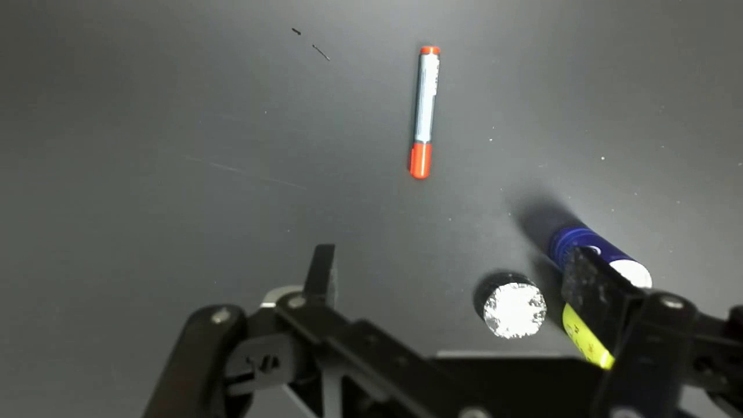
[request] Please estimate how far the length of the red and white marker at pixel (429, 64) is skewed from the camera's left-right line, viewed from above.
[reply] 86°
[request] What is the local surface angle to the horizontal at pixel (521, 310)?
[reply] 3°
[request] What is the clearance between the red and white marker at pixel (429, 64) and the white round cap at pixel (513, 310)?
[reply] 6.0 inches
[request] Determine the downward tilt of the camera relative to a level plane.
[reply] 73°
